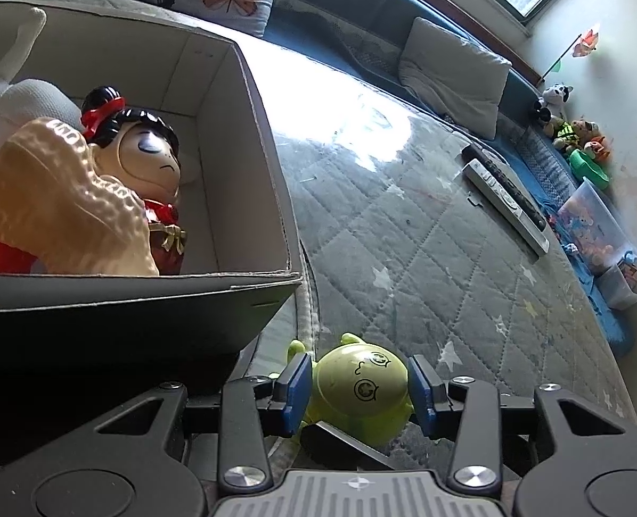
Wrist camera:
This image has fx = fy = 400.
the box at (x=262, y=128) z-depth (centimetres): 19
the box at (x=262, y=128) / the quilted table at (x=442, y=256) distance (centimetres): 21
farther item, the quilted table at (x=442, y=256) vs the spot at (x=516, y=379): quilted table at (x=442, y=256)
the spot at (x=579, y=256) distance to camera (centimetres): 150
